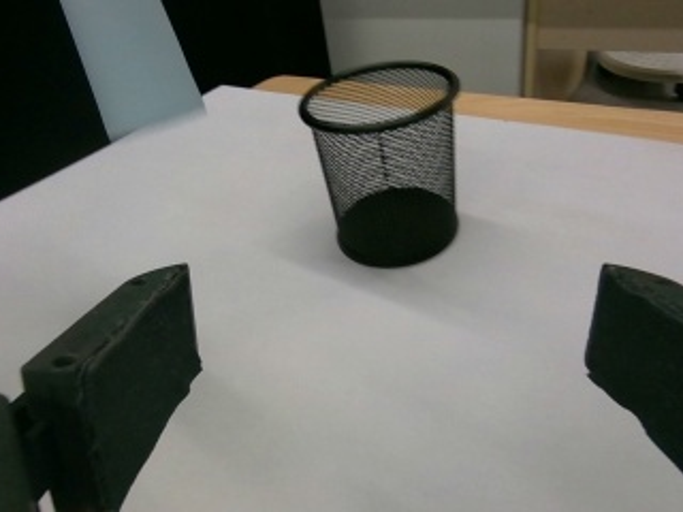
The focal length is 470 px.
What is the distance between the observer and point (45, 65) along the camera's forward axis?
38.10 inches

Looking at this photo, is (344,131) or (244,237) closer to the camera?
(344,131)

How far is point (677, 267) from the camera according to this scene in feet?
0.807

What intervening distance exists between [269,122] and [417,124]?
1.031ft

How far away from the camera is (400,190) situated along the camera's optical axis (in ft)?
0.837

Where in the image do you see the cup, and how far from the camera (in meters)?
[383,161], 0.241 meters

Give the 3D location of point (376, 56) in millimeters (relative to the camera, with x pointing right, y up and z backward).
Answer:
(129, 721, -1669)

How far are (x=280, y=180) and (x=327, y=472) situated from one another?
26.7cm

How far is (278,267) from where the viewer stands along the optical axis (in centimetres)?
31.3

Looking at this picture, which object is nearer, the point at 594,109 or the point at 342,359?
the point at 342,359

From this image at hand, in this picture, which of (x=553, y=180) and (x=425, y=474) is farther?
(x=553, y=180)

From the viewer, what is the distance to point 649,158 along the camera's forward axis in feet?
1.065

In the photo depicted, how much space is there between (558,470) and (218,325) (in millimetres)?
193

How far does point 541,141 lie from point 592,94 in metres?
1.624

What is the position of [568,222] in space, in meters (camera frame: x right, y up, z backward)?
(0.145, 0.021, -0.291)

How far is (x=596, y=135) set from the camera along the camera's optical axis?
1.188ft

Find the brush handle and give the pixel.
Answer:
[126, 65]

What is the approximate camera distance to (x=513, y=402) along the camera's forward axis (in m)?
0.206

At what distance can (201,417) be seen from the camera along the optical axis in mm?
232
